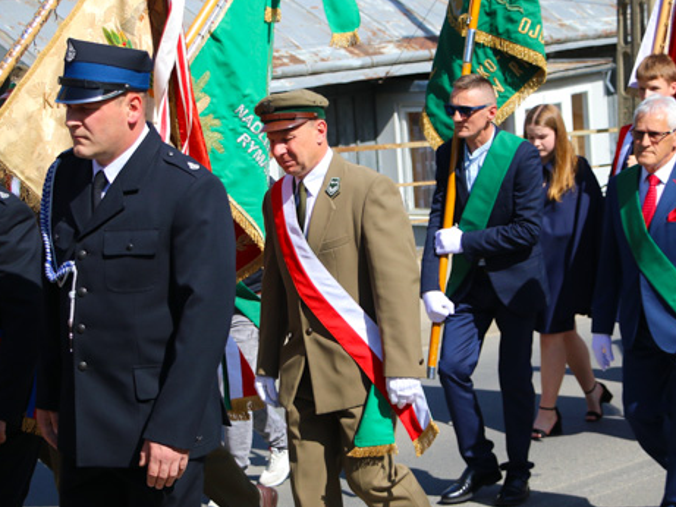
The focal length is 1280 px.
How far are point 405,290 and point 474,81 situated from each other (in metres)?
1.78

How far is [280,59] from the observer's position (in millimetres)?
13638

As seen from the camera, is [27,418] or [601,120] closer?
[27,418]

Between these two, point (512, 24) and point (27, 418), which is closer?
point (27, 418)

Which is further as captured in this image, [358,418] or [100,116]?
[358,418]

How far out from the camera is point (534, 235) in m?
5.97

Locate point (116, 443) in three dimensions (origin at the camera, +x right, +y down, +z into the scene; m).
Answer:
(-0.62, 0.53, 3.63)

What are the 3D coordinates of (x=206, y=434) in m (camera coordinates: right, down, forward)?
(-0.38, 0.52, 3.74)

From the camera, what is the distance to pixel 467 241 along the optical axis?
597 centimetres

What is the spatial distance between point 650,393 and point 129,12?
113 inches

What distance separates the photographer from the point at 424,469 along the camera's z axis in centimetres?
678

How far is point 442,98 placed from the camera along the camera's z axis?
6.98 meters

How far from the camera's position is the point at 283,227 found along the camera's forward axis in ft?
15.4

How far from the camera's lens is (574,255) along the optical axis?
7.14 m

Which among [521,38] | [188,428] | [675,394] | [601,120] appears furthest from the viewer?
[601,120]

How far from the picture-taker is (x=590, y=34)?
58.1 feet

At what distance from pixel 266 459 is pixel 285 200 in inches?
110

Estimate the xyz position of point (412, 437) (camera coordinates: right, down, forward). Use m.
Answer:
(0.28, 0.69, 4.81)

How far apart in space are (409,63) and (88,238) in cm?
1190

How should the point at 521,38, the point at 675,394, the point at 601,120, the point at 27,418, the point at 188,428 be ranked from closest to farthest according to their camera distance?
the point at 188,428, the point at 27,418, the point at 675,394, the point at 521,38, the point at 601,120

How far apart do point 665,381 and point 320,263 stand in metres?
1.78

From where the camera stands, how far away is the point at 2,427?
409 cm

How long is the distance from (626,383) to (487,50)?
2179 millimetres
